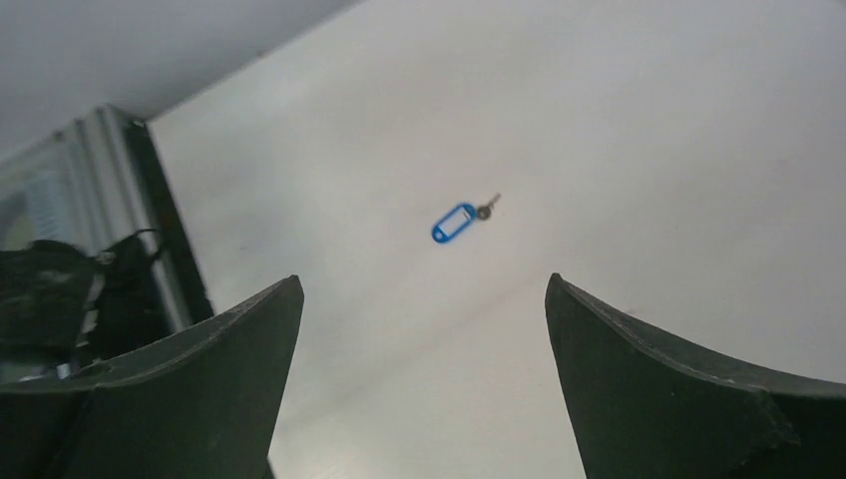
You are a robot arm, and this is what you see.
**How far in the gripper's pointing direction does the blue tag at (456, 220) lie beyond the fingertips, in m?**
0.192

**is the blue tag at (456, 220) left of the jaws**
Nope.

